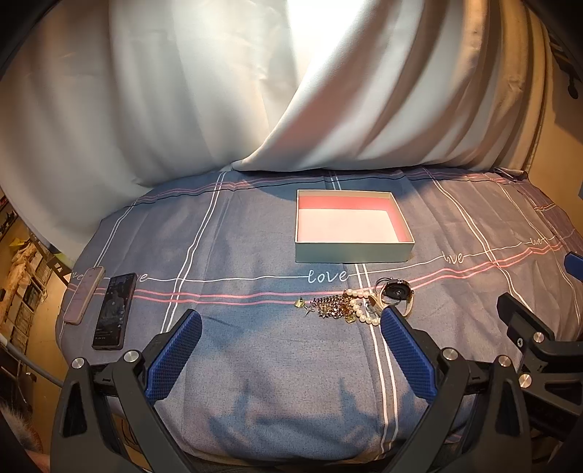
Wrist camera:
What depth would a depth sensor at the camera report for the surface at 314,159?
0.483 m
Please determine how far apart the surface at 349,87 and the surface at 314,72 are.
0.075 m
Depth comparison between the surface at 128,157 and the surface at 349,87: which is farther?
the surface at 128,157
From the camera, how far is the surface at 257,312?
0.303 m
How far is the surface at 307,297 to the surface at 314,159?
0.320 m
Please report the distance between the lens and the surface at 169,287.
0.342 m
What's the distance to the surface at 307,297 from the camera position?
0.318 m
